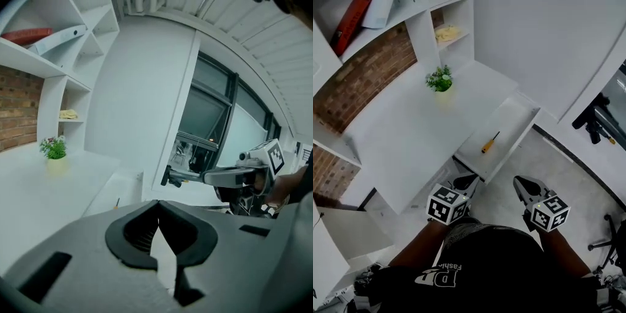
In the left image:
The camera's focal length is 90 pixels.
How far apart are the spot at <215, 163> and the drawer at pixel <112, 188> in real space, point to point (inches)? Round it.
63 in
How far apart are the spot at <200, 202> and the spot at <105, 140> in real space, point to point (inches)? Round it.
65 in
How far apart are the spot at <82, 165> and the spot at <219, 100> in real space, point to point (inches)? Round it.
77 in
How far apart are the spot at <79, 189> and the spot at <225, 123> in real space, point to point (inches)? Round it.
76 in
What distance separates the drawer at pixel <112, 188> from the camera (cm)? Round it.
56 cm
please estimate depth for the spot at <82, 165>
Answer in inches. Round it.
19 in
